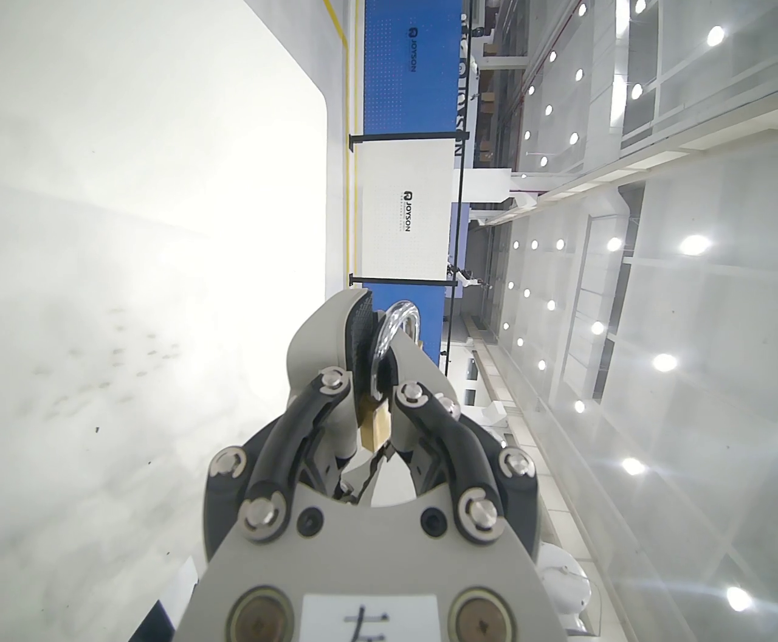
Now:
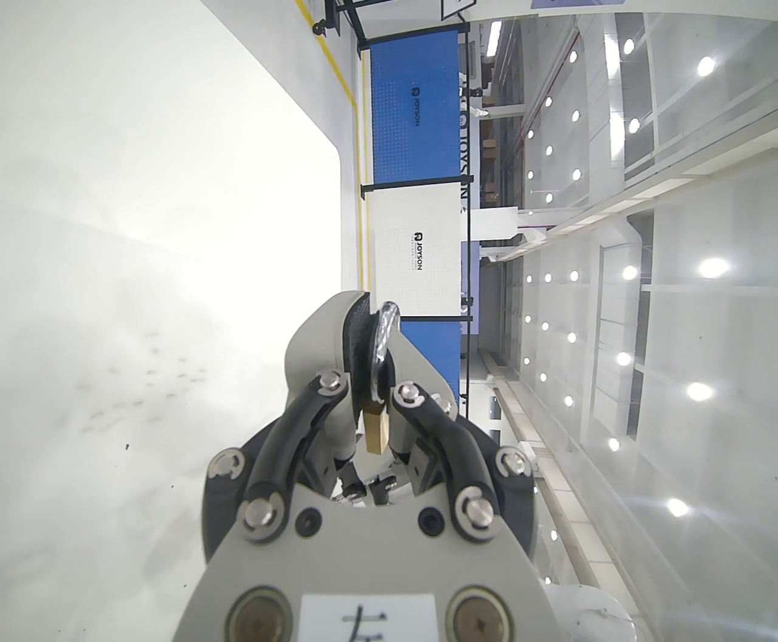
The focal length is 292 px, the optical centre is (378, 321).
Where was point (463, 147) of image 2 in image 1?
[460, 99]
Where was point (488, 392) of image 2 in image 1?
[467, 354]
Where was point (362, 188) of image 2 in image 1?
[351, 139]
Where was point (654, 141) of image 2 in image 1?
[655, 110]
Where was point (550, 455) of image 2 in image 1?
[520, 413]
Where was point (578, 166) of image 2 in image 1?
[576, 129]
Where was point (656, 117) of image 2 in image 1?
[659, 85]
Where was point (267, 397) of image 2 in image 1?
[243, 372]
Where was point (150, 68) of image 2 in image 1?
[103, 2]
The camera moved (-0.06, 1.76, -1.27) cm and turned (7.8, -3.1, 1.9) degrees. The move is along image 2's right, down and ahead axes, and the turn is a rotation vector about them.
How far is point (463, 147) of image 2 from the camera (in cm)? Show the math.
Match in image 1: (460, 99)
Lens distortion: too large to triangulate
Depth by eye ~ 290.6 cm
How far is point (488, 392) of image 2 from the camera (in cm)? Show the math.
Match in image 1: (467, 354)
Lens distortion: small
Corrected for the turn = (467, 354) rotated by (-7.8, 3.1, -1.9) degrees = (489, 393)
Parallax in x = 489 - 488 = 1 px, too small to triangulate
Depth by eye ~ 824.6 cm
